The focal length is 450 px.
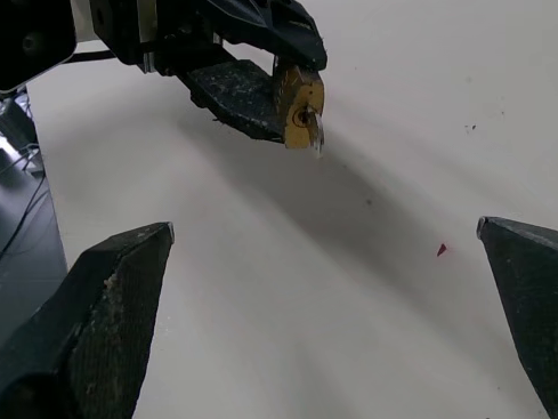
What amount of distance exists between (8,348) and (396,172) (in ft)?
0.65

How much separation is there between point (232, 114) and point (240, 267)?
86 millimetres

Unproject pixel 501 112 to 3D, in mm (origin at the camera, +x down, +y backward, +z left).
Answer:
(-52, -240, -120)

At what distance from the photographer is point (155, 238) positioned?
0.09 meters

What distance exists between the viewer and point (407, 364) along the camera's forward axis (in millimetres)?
169

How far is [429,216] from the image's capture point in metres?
0.21

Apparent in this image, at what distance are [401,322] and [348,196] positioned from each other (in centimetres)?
7.1

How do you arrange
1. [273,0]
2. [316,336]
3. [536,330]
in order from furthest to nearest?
[316,336] → [273,0] → [536,330]

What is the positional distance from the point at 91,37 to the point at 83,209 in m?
0.12

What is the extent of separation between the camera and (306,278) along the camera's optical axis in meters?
0.20

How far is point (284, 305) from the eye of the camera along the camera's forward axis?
199 millimetres

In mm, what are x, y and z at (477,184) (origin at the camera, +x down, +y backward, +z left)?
(-12, -213, -95)

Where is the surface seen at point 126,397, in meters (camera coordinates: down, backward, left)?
(0.031, -0.075, 0.025)

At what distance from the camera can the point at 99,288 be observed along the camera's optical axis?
68 millimetres

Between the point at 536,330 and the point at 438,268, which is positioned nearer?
the point at 536,330

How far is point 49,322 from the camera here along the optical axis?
0.06m

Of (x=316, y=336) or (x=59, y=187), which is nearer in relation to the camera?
(x=316, y=336)

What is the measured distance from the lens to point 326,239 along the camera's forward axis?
21.4 centimetres

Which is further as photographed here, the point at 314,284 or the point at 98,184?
the point at 98,184

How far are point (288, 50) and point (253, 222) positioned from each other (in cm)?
11.5

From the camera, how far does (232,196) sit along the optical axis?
0.25 meters

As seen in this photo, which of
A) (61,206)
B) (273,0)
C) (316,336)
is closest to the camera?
(273,0)

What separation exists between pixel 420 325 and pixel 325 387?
4.4 centimetres
